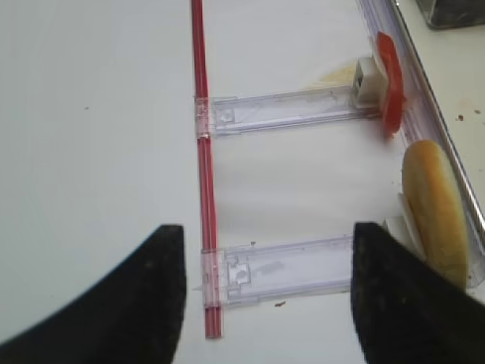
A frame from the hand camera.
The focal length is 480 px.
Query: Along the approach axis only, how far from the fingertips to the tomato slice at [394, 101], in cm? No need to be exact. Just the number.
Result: 24
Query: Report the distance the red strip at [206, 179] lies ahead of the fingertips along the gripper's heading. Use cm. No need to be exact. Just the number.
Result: 24
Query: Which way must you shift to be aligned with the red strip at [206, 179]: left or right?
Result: left
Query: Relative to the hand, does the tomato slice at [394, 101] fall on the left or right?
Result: right
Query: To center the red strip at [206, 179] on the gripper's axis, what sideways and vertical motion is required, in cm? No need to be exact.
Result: 4 left, 9 down
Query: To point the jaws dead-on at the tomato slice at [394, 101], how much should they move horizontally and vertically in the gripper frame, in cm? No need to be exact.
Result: 9 right, 3 down
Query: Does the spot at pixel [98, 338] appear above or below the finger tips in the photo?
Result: below
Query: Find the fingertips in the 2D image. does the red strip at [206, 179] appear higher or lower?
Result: higher
